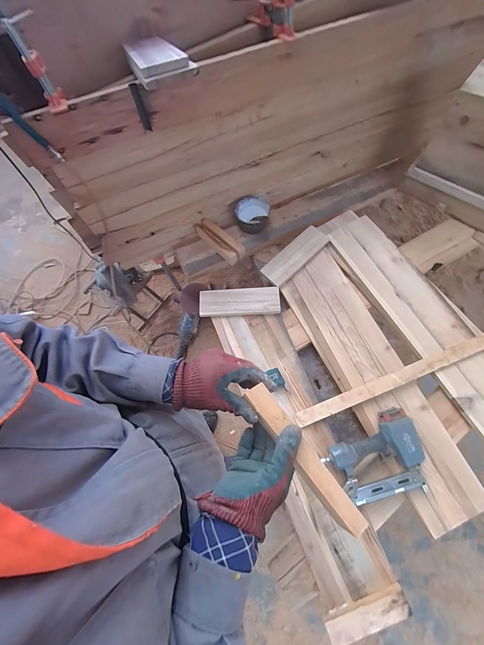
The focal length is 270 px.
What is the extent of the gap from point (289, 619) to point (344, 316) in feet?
4.187

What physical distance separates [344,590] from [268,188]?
132.2 centimetres

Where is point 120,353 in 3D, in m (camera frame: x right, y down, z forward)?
(-0.188, 0.048, 0.424)

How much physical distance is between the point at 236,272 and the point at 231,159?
0.711 m

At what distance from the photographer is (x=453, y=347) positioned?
883 millimetres

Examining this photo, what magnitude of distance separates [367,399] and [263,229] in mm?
760

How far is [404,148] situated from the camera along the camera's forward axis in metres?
1.237

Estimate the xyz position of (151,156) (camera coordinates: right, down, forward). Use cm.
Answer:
(-28.7, -52.2, 86.0)

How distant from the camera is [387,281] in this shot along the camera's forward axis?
987 millimetres

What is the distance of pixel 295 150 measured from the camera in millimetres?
1034

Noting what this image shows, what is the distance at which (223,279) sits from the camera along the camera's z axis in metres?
1.602

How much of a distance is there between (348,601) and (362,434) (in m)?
0.420

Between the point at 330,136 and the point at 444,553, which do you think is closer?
the point at 330,136

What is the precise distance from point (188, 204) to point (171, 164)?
0.506 feet

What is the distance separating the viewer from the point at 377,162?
1240 mm

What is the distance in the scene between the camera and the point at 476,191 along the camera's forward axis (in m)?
1.048

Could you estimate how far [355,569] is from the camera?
0.723 metres

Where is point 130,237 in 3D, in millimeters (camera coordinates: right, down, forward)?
(-436, -331, 1064)

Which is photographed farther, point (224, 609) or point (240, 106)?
point (240, 106)

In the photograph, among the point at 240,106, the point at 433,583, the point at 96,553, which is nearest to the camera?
the point at 96,553

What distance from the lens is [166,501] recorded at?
0.924ft

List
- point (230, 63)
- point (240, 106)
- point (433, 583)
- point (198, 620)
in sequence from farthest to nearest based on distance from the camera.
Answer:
1. point (433, 583)
2. point (240, 106)
3. point (230, 63)
4. point (198, 620)

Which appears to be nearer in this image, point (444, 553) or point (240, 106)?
point (240, 106)
